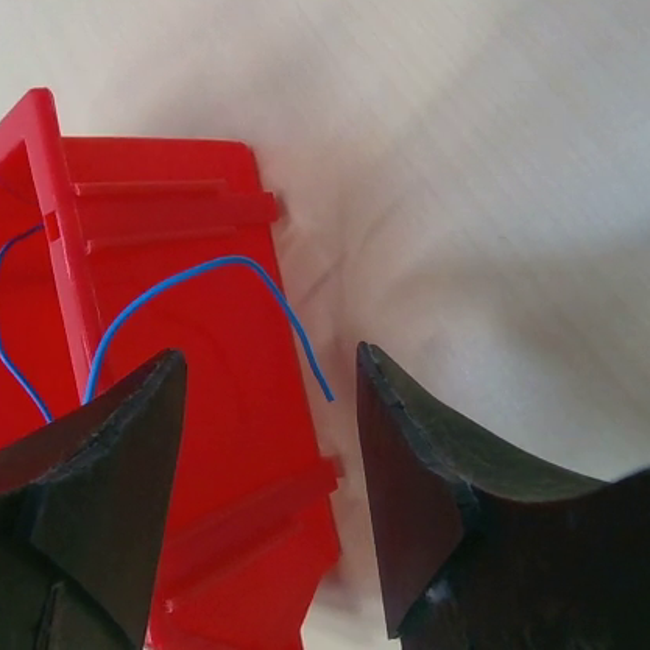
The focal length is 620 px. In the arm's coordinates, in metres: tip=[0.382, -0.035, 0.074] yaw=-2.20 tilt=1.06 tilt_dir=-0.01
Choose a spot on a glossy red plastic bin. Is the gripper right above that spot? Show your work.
Glossy red plastic bin: pixel (134, 212)
Going straight down, the gripper lands at: (387, 335)
Gap right in the picture: about -0.036 m
Gap up in the picture: about 0.037 m
Picture right, in the arm's axes = (cos(yaw), sin(yaw)) = (cos(-2.20), sin(-2.20)) = (-0.589, -0.808)
Picture up, in the arm's axes = (-sin(yaw), cos(yaw)) = (0.808, -0.589)
Move = gap right * picture right + gap up * picture up = -0.036 * (-0.589, -0.808) + 0.037 * (0.808, -0.589) = (0.051, 0.007) m
Target = tip + move = (0.382, -0.035) + (0.051, 0.007) = (0.433, -0.028) m
Length of the move = sqrt(0.051^2 + 0.007^2) = 0.051 m
Lined up (within 0.02 m)? 0.051 >= 0.02, so no
